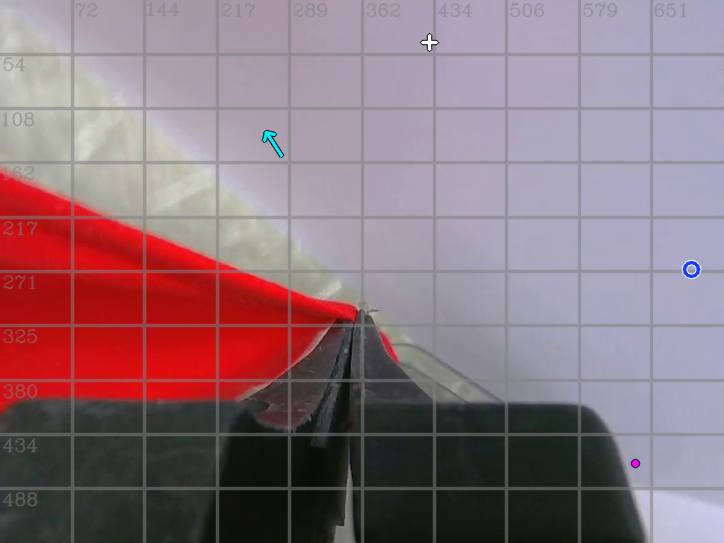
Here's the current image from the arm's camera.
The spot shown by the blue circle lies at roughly 20.7 centimetres from the camera.
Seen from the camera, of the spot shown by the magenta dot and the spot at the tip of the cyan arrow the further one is the spot shown by the magenta dot.
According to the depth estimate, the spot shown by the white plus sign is 18.8 centimetres from the camera.
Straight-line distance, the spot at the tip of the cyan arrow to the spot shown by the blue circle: 26.7 centimetres.
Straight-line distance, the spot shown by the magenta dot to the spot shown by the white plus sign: 42.4 centimetres.
